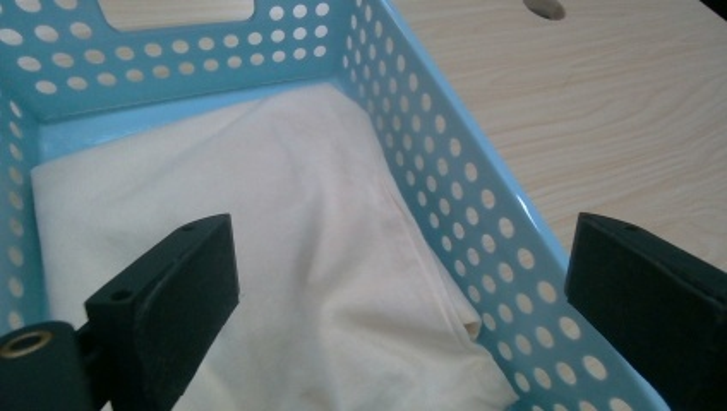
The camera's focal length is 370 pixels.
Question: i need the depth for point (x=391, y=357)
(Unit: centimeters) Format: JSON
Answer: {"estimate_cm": 17.0}

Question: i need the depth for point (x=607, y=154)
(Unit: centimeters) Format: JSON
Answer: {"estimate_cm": 29.7}

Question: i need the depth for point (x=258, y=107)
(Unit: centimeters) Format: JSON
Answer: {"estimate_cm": 21.2}

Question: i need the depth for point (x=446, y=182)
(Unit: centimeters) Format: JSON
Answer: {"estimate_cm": 19.1}

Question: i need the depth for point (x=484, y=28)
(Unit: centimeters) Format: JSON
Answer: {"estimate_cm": 35.9}

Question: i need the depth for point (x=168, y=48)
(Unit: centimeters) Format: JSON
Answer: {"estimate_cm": 22.2}

